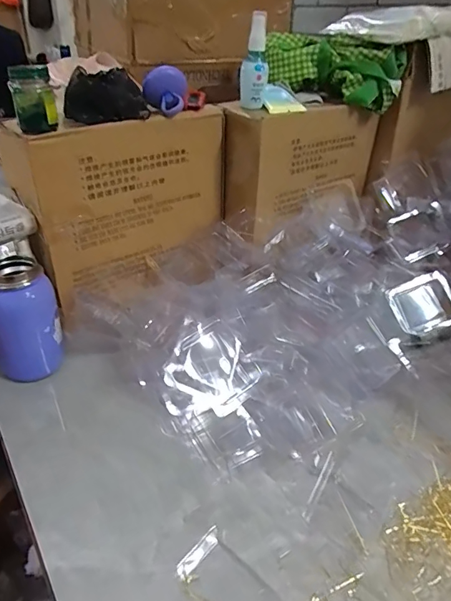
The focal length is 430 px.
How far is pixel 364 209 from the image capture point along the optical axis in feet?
2.29

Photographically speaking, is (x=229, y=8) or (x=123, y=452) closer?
(x=123, y=452)

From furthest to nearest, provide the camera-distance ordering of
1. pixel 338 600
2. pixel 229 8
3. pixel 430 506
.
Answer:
1. pixel 229 8
2. pixel 430 506
3. pixel 338 600

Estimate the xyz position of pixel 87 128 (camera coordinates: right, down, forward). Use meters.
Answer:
(-0.163, -0.204, 0.497)

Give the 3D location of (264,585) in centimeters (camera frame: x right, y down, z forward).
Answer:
(3.1, 22.5, 35.7)

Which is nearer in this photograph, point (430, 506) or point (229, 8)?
point (430, 506)

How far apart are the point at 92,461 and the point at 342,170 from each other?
0.60 meters

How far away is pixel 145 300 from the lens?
1.947 feet

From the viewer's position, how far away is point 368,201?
0.70 meters

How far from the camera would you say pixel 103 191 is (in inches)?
21.51

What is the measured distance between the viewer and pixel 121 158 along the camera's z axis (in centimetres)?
53.7

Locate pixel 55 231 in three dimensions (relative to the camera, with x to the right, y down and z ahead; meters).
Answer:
(-0.212, -0.086, 0.532)

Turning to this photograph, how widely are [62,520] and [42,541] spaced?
2.2cm

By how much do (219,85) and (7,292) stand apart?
0.57m

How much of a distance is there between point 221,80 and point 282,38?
145 mm

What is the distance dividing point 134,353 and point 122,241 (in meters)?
0.16

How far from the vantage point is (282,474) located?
0.44 m

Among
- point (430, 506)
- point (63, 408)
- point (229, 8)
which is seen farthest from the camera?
point (229, 8)

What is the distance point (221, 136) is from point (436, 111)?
1.334ft

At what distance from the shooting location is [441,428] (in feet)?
1.61

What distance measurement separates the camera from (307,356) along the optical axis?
53.8 cm

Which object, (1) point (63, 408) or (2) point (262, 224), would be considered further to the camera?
(2) point (262, 224)

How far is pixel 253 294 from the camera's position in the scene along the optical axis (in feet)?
1.99
